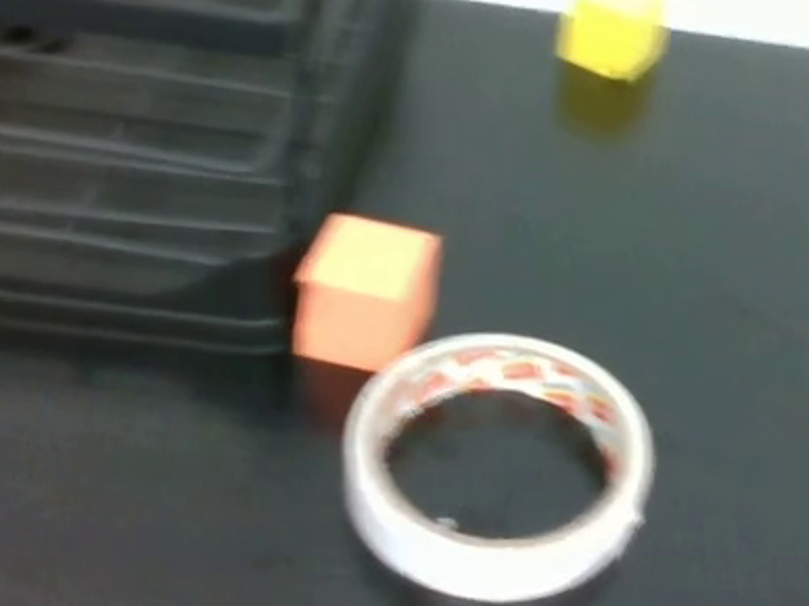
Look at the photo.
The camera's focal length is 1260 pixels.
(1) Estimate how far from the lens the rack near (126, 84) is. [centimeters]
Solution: About 53.8 cm.
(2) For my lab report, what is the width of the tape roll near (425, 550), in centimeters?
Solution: About 9.6 cm.
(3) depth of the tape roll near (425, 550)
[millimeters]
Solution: About 369 mm.
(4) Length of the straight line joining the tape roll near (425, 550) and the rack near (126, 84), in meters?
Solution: About 0.272 m.
